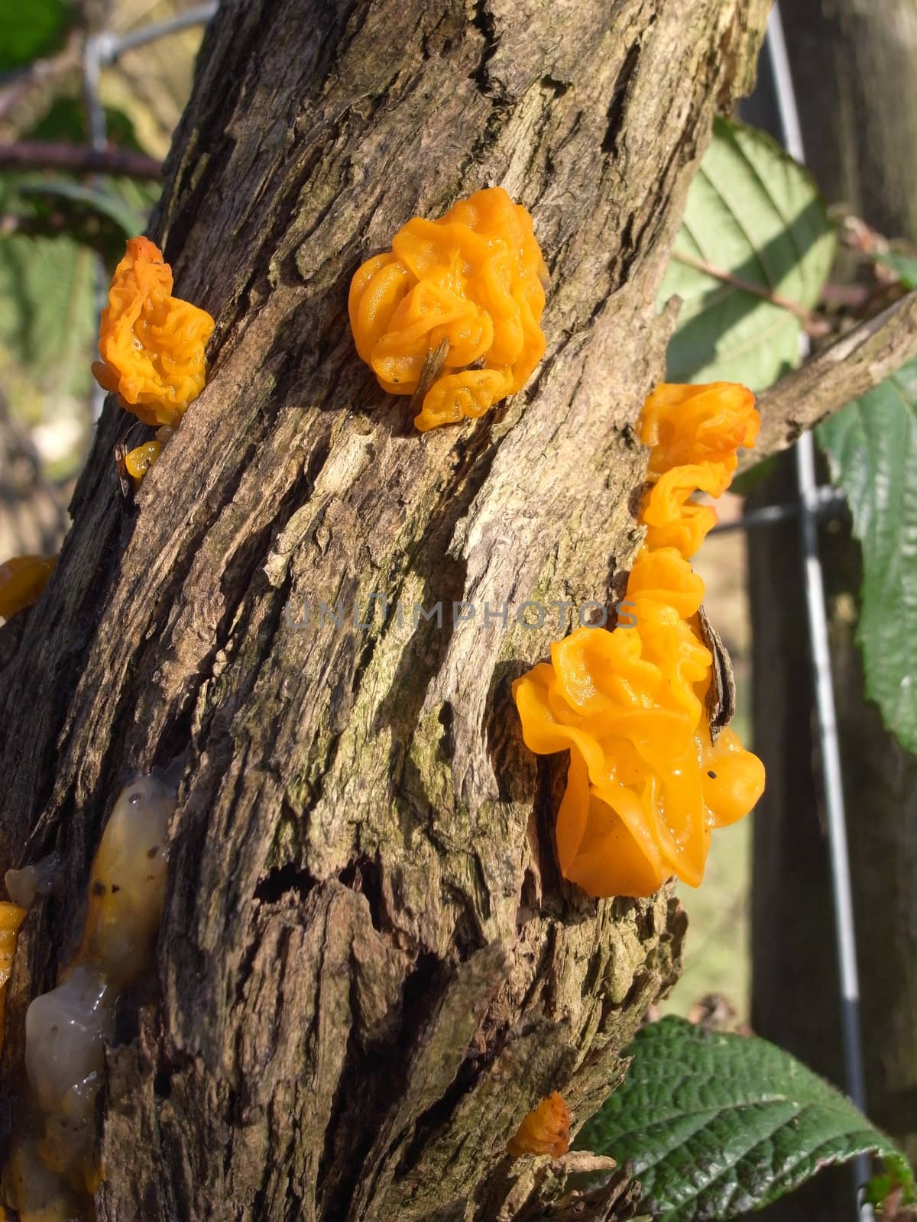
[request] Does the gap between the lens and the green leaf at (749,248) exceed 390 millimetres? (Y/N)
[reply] N
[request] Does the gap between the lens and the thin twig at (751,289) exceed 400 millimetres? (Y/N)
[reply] N
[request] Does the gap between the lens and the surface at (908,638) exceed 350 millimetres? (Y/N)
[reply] N
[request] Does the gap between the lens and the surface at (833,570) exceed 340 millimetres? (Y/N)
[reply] N
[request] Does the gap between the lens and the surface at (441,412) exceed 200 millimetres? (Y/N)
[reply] N
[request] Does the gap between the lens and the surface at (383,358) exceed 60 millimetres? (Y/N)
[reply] Y
